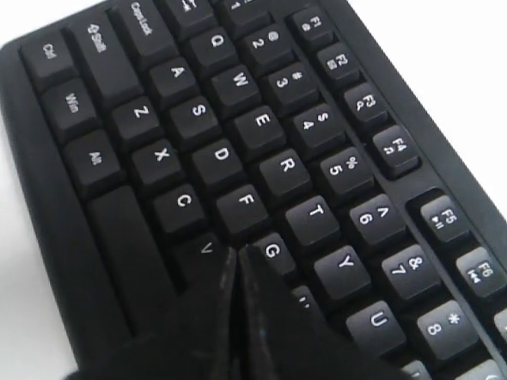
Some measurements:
Are the gripper fingertips closer than 9 centimetres to the keyboard near (185,125)? (yes/no)

yes

